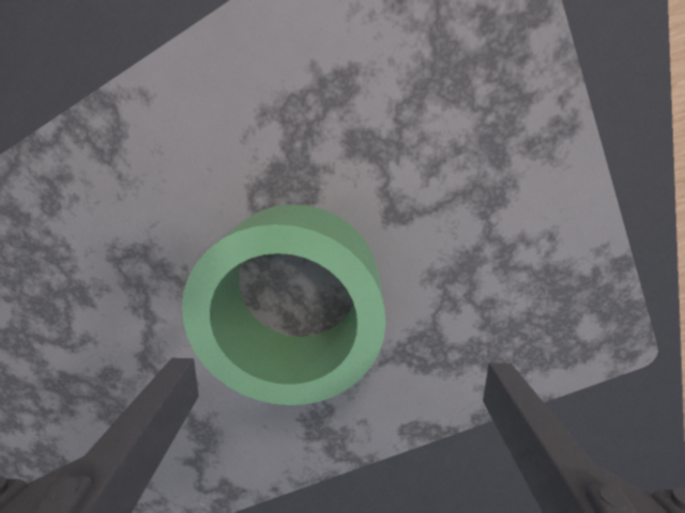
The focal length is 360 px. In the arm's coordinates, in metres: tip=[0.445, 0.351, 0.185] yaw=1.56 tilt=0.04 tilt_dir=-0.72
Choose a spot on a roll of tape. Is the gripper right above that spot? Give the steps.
Roll of tape: pixel (269, 351)
Spot straight below the gripper: (347, 269)
Offset right in the picture ≈ -0.047 m
Offset up in the picture ≈ -0.047 m
Picture right, in the arm's axes = (cos(yaw), sin(yaw)) = (cos(1.56), sin(1.56)) = (0.011, 1.000)
Picture up, in the arm's axes = (-sin(yaw), cos(yaw)) = (-1.000, 0.011)
Move = offset right * picture right + offset up * picture up = -0.047 * (0.011, 1.000) + (-0.047) * (-1.000, 0.011) = (0.046, -0.048) m
New position = tip + move = (0.445, 0.351) + (0.046, -0.048) = (0.491, 0.303) m
Distance to move = sqrt(0.046^2 + (-0.048)^2) = 0.066 m
Lined up (within 0.02 m)? 0.066 >= 0.02, so no
